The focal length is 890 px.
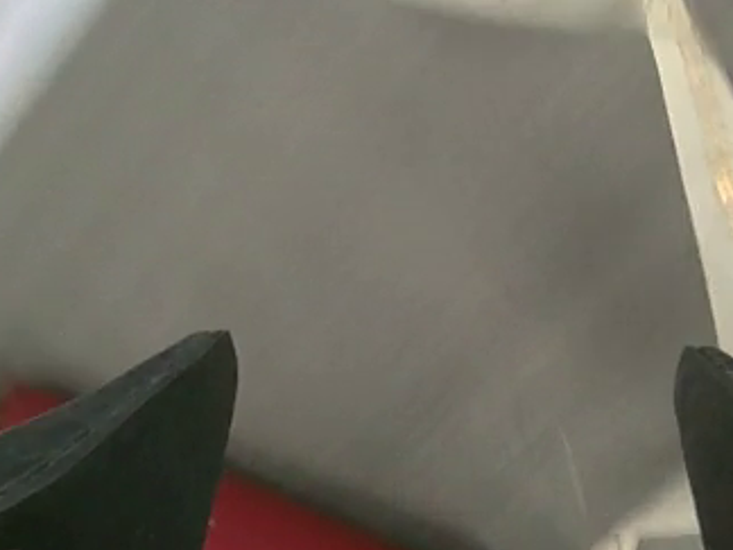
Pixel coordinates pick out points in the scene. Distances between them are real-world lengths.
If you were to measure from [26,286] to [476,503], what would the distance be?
255 millimetres

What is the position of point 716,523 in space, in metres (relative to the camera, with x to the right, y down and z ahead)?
(0.051, 0.036, 0.124)

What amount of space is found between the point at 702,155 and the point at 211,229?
0.213m

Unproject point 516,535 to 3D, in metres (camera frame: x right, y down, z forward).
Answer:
(0.056, 0.097, 0.326)

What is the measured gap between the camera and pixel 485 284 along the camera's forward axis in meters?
0.337

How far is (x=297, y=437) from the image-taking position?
37.5cm

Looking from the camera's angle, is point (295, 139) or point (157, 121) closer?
point (295, 139)

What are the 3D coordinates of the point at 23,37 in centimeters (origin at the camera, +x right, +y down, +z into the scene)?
(-17.3, -12.1, 46.9)

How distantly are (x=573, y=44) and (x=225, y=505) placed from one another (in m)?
0.212

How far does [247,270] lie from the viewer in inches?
15.38

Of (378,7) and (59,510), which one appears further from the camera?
(378,7)

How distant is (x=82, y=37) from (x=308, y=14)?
5.14 inches

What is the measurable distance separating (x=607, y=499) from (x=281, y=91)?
0.214m

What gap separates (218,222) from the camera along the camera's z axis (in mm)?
400

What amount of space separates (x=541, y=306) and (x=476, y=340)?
0.096 ft

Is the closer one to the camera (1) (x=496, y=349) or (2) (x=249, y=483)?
(1) (x=496, y=349)

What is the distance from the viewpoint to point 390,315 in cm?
35.6

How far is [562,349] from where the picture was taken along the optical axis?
321mm

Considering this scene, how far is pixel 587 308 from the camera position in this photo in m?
0.317

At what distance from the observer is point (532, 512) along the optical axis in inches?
12.76

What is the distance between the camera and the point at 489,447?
333 mm

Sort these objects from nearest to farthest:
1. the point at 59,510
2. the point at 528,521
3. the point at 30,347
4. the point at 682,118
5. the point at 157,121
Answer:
1. the point at 59,510
2. the point at 682,118
3. the point at 528,521
4. the point at 157,121
5. the point at 30,347

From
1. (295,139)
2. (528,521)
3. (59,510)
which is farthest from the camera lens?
(295,139)
